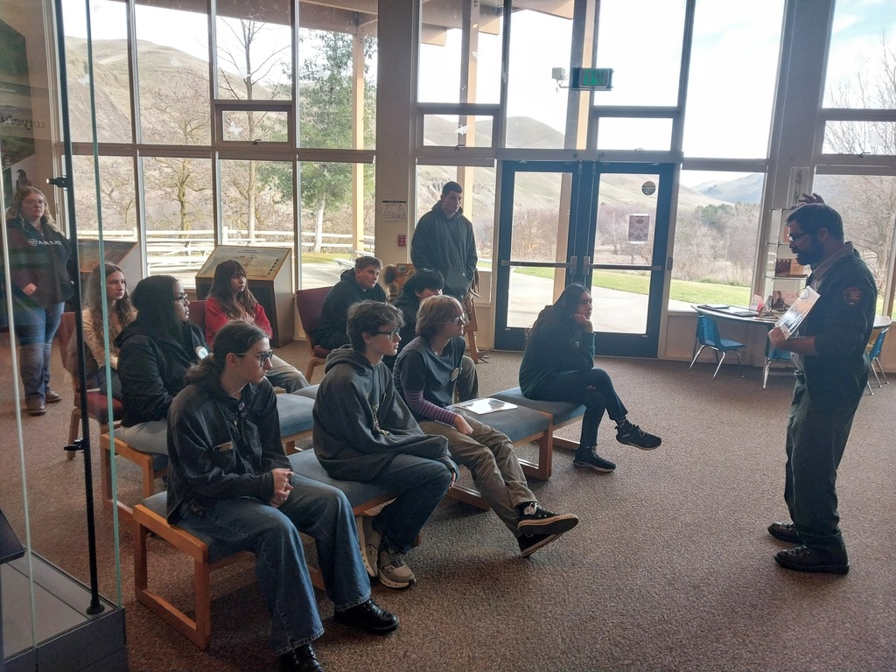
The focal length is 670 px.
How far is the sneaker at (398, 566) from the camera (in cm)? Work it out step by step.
Edge pixels: (393, 548), (393, 589)
Physical span across the line of sight ~ 18.2 cm
Span in pixels = 589 - 548 = 41 px
Distance = focal length * physical span / span in pixels = 670 * 18.2 / 41 = 297.4 cm
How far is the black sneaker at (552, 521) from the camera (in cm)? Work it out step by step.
Edge pixels: (518, 519), (579, 520)
Physical span across the line of sight ~ 28.5 cm
Span in pixels = sqrt((579 - 518)**2 + (520 - 519)**2) = 61 px
Distance = focal length * physical span / span in pixels = 670 * 28.5 / 61 = 313.0 cm
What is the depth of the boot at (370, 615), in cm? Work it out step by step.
Edge pixels: (334, 611), (396, 630)
Physical span across the line of sight ~ 25.1 cm
Span in pixels = sqrt((396 - 334)**2 + (630 - 611)**2) = 65 px
Distance = focal length * physical span / span in pixels = 670 * 25.1 / 65 = 258.7 cm
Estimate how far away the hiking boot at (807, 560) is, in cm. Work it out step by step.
Edge pixels: (775, 555), (849, 568)
Physical span across the line of sight ~ 35.1 cm
Span in pixels = sqrt((849 - 775)**2 + (568 - 555)**2) = 75 px
Distance = focal length * physical span / span in pixels = 670 * 35.1 / 75 = 313.6 cm
